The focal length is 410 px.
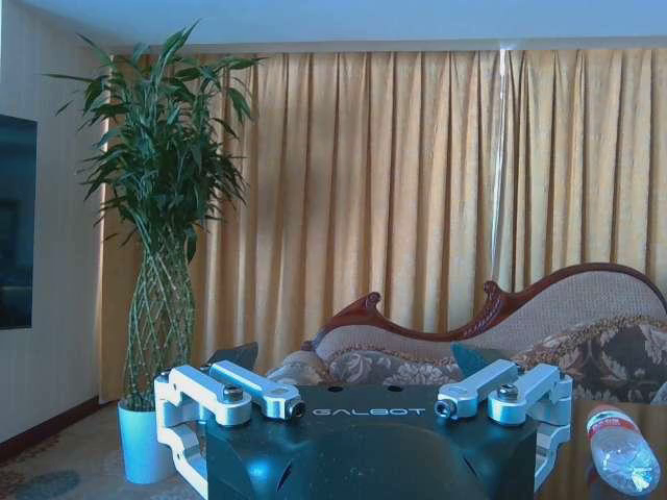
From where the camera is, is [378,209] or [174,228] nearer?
[174,228]

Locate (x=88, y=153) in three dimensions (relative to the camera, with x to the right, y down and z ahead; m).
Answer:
(-1.511, -0.627, 2.490)

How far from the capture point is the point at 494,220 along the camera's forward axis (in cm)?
247.6

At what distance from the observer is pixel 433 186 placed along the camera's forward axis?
2.517 m

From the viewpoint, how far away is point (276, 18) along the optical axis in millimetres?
2112

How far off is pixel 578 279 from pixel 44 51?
2981 millimetres

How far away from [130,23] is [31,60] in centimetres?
53.8

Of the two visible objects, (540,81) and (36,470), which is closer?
(36,470)

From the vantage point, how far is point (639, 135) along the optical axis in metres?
2.428

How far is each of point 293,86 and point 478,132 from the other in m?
1.194

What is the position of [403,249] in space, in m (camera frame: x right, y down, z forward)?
(0.423, -0.040, 2.529)

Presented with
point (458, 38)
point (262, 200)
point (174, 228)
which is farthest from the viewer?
point (262, 200)

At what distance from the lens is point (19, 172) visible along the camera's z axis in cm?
182.4

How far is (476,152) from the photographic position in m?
2.486

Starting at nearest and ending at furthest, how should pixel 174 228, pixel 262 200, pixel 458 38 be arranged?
pixel 174 228 → pixel 458 38 → pixel 262 200

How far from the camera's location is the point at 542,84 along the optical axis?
2488mm

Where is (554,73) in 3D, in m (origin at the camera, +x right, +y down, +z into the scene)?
(1.343, -1.116, 2.484)

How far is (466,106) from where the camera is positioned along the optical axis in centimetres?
250.3

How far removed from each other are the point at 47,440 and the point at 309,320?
1597 mm

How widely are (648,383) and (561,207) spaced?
1.211m

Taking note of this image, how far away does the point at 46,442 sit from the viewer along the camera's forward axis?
88.40 inches

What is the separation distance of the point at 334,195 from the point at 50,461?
2.083 m

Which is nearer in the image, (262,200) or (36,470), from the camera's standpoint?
(36,470)
